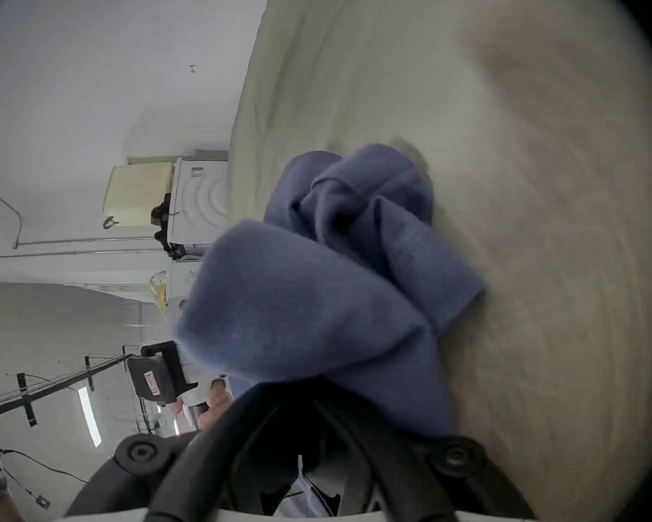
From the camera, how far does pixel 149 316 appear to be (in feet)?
10.041

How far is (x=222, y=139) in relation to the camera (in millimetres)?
1189

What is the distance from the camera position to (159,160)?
1.191 metres

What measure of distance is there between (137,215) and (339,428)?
160.4cm

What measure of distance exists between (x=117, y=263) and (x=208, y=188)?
4.402ft

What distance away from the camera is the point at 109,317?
2697 mm

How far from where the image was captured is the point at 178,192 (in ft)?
3.555

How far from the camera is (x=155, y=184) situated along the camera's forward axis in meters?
1.111

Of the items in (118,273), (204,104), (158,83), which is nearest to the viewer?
(158,83)

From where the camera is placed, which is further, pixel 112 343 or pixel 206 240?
pixel 112 343

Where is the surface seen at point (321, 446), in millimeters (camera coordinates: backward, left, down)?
(-69, 0, 71)

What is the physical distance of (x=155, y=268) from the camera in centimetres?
166.8

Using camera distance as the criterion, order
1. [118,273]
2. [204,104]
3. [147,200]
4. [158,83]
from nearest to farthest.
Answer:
[158,83], [204,104], [147,200], [118,273]

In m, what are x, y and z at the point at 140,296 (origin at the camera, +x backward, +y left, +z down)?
(-2.508, 2.611, 0.515)

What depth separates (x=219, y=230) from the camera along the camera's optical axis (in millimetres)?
1150

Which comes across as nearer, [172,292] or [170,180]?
[172,292]

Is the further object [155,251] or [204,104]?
[155,251]

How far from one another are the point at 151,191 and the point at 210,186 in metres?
0.405

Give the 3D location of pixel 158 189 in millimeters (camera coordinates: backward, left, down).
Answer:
(-1113, 1028, -448)

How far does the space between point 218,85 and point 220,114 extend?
20.1cm

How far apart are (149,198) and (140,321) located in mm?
3177

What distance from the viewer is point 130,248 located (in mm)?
1583

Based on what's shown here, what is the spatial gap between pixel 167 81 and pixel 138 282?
7.526 feet
